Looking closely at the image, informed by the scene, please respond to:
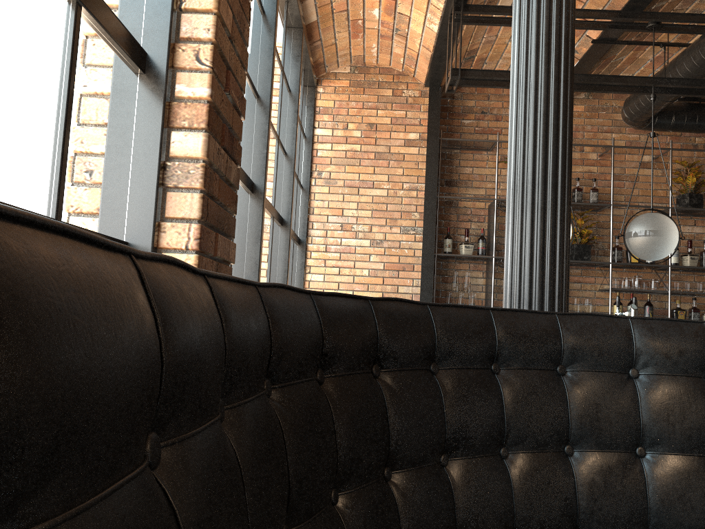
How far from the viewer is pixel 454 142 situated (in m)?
6.41

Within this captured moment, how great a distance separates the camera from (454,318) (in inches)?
49.9

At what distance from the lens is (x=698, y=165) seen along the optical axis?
6327mm

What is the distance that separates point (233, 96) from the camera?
2060mm

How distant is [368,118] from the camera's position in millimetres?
6038

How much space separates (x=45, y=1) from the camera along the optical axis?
1260mm

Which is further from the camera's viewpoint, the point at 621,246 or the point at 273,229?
the point at 621,246

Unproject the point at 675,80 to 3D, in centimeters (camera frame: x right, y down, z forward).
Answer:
(227, -130, 430)

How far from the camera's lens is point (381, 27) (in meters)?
5.31

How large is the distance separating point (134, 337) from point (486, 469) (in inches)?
40.3

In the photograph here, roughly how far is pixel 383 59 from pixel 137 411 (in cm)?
602

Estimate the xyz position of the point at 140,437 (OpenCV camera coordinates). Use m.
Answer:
(-0.12, 0.10, 0.34)

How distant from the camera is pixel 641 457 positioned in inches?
53.5

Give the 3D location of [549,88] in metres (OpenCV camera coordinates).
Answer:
(0.62, -0.55, 1.92)

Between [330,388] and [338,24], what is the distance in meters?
4.82

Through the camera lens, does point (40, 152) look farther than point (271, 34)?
No

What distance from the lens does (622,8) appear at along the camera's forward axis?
4.39 m

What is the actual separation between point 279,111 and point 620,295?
13.2 ft

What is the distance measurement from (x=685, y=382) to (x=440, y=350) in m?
0.61

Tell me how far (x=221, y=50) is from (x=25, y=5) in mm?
750

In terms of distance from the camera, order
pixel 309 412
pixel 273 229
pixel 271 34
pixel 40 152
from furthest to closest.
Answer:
pixel 273 229 > pixel 271 34 > pixel 40 152 > pixel 309 412

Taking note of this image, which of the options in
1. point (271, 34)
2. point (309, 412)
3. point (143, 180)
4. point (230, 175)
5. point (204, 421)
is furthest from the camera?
point (271, 34)
